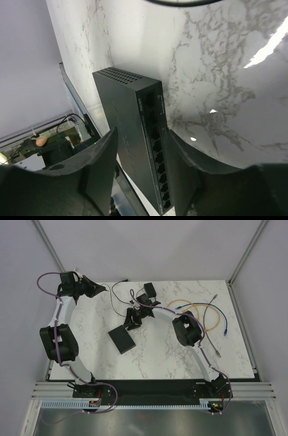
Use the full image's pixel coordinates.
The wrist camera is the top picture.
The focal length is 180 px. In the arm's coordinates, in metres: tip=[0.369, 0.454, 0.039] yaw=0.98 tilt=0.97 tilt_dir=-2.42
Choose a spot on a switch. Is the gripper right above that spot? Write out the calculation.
Switch: at (123, 112)
Where the gripper would land: (144, 131)
Offset right in the image: about -0.032 m
Offset up in the image: about 0.000 m
Image right, in the arm's axes = (cos(yaw), sin(yaw)) = (cos(0.98), sin(0.98)) = (0.557, 0.830)
Image up, in the arm's axes = (-sin(yaw), cos(yaw)) = (-0.830, 0.557)
Move = offset right * image right + offset up * image up = -0.032 * (0.557, 0.830) + 0.000 * (-0.830, 0.557) = (-0.018, -0.027) m
New position = tip + move = (0.369, 0.454) + (-0.018, -0.027) = (0.351, 0.427) m
Length of the move = sqrt((-0.018)^2 + (-0.027)^2) = 0.032 m
Lined up (within 0.02 m)? 0.032 >= 0.02, so no
